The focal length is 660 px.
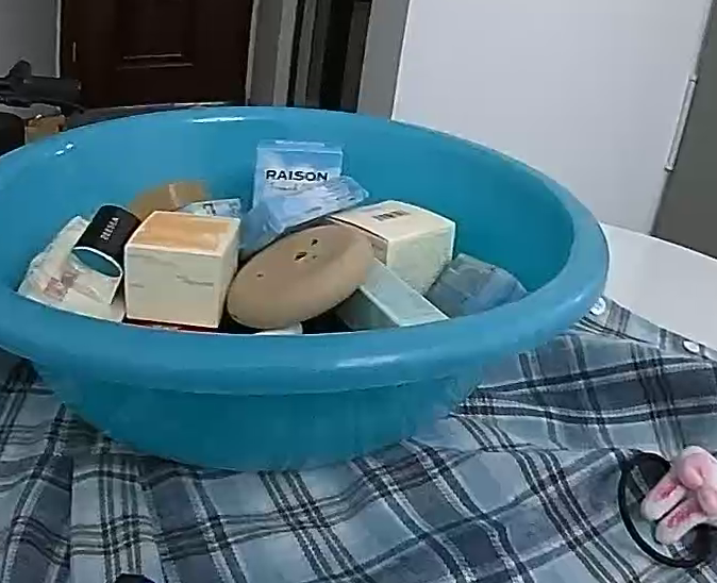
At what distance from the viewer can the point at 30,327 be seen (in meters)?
0.19

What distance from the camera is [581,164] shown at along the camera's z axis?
6.063 ft

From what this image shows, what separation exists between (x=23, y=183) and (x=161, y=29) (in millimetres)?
3899

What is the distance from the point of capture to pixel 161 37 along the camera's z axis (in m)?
3.77

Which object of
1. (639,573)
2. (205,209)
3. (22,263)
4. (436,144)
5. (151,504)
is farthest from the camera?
(436,144)

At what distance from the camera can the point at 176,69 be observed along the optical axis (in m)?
3.90

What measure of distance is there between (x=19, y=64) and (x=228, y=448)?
0.86 metres

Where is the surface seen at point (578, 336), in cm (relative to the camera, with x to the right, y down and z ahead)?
(12.3, 2.4, 35.2)

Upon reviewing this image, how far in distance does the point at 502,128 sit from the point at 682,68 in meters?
0.63

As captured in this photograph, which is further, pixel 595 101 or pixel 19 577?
pixel 595 101

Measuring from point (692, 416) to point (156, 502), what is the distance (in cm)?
27.1

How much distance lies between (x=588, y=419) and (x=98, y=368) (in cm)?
25.5

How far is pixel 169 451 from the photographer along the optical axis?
0.853 feet

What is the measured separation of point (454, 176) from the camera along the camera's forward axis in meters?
0.43

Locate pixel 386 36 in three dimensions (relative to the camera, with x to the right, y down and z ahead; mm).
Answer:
(59, -679, 1645)

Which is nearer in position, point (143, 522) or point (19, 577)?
point (19, 577)

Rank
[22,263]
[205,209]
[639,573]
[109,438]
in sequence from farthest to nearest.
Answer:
[205,209], [22,263], [109,438], [639,573]

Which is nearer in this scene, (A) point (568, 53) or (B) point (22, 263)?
(B) point (22, 263)

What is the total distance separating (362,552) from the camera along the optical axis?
0.797 ft

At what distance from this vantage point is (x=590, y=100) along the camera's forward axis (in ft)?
5.73

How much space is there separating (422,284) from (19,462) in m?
0.25

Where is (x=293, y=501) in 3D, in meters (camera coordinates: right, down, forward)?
(-0.029, 0.089, 0.269)

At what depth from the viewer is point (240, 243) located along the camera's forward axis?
36.0 centimetres
